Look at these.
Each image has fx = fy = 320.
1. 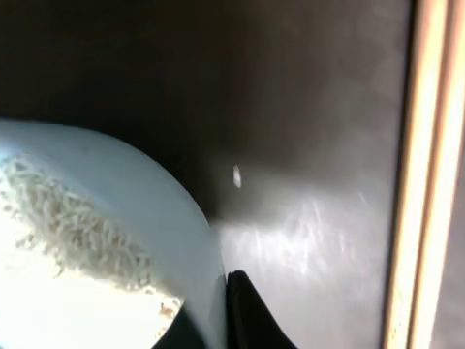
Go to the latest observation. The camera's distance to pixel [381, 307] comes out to 0.130m.
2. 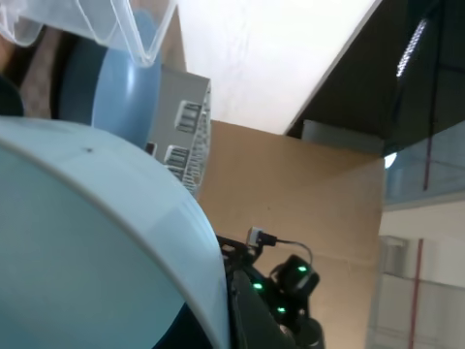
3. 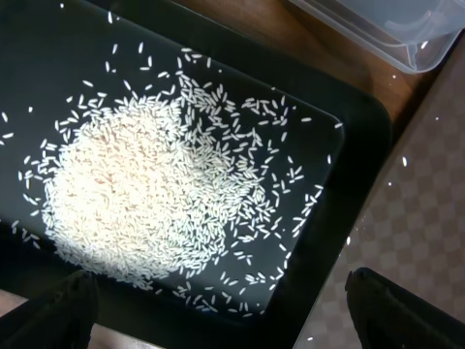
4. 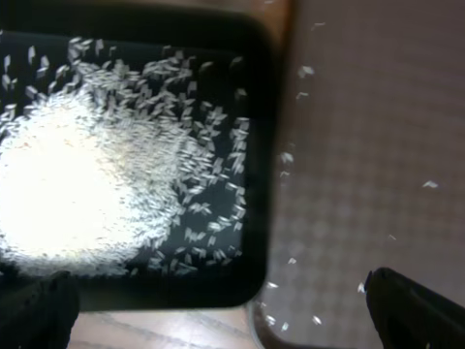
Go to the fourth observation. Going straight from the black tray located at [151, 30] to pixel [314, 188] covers 0.166m.
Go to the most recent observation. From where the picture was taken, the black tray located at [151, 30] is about 0.212m away.
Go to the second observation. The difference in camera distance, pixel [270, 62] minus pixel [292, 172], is -0.418m.
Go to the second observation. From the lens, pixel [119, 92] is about 0.420m away.
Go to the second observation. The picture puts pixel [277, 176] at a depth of 1.204m.
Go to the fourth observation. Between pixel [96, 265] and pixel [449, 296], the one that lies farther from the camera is pixel [449, 296].
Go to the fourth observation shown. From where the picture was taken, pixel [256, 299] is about 0.239m away.
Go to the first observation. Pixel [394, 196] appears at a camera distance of 0.114m.
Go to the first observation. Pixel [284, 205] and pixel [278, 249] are 0.018m apart.
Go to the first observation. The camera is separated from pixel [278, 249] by 0.121m.
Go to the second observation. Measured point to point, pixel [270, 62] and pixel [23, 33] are 0.648m apart.
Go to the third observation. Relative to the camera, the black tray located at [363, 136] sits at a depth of 0.208m.
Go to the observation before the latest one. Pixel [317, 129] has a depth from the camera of 0.222m.
